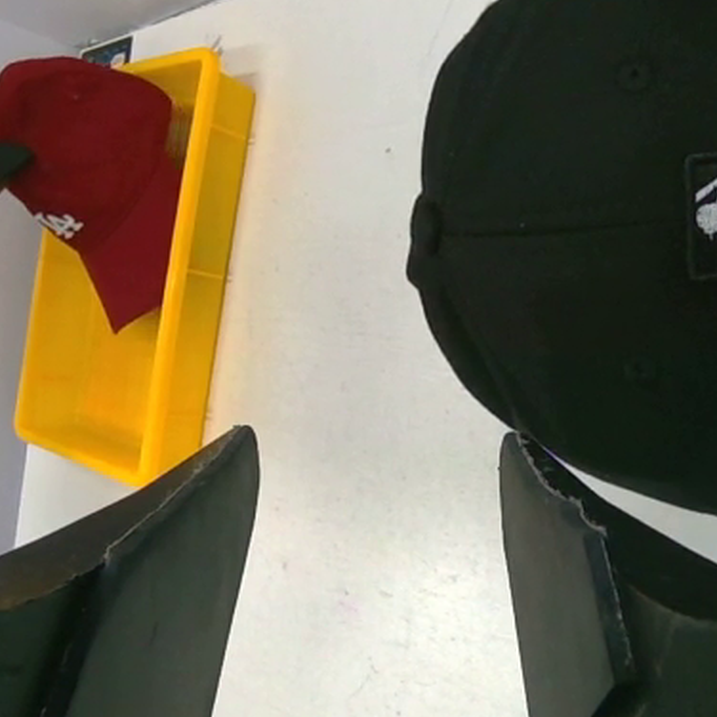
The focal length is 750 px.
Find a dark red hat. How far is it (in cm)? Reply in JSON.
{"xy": [100, 182], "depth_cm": 64.3}
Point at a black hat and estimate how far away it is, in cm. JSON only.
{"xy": [668, 266], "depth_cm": 18.2}
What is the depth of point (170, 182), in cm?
66.1
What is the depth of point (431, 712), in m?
0.50
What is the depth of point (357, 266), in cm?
57.6
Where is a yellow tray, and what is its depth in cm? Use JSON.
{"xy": [113, 401], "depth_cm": 76.8}
